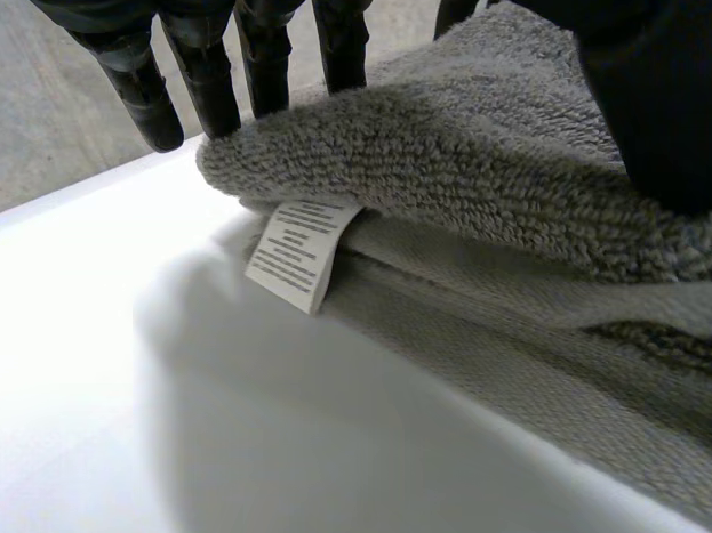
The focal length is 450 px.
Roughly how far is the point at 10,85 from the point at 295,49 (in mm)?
373

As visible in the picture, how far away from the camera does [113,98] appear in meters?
0.56

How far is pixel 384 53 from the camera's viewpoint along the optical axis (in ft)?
2.56

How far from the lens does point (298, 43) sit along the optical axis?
27.09 inches

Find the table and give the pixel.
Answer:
[100, 389]

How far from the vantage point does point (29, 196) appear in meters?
0.53

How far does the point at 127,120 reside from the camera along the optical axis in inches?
22.64

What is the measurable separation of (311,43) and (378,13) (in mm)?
148

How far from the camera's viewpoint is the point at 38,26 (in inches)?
19.76

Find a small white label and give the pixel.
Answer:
[295, 252]

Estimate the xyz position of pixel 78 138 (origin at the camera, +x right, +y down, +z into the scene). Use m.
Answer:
(-0.344, -0.159, 0.549)

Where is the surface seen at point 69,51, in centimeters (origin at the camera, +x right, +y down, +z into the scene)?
(-33.9, -25.4, 52.3)

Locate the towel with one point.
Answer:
(501, 162)

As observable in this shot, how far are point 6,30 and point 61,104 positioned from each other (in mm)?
84

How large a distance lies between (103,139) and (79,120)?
0.03 m

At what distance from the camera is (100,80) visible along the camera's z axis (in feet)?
1.80

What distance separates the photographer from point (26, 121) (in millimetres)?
515
